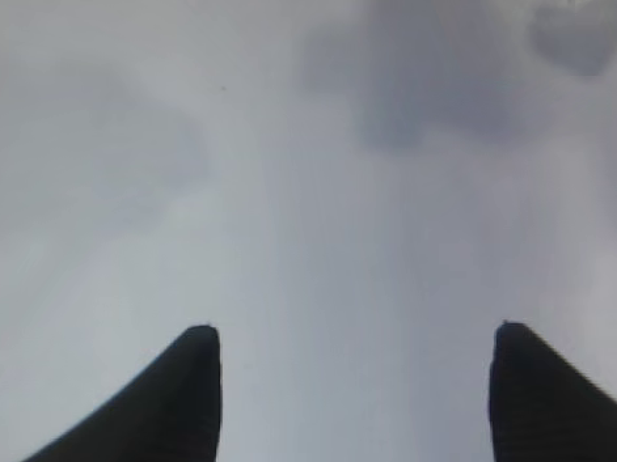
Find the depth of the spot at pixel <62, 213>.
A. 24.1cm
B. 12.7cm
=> A
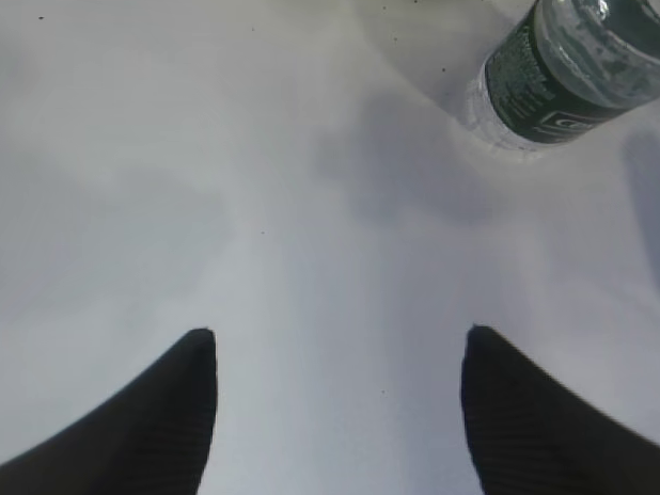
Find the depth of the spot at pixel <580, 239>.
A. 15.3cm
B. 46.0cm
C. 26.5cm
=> C
